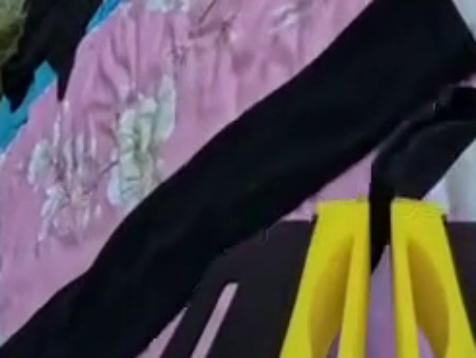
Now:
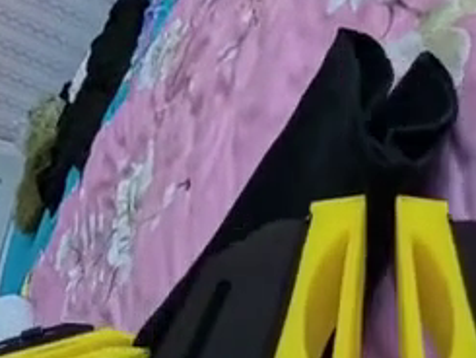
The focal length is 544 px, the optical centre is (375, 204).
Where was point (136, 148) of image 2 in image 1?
[146, 79]
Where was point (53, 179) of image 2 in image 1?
[19, 71]
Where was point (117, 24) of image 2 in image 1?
out of view
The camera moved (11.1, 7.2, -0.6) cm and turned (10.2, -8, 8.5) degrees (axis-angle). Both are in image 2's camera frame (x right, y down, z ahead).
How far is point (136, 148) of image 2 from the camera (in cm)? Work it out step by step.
Same point in image 1: (146, 79)
Lens distortion: too large to triangulate
Depth ≈ 66.9 cm
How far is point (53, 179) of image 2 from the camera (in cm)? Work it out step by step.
Same point in image 1: (19, 71)
Lens distortion: too large to triangulate
Depth ≈ 111.0 cm
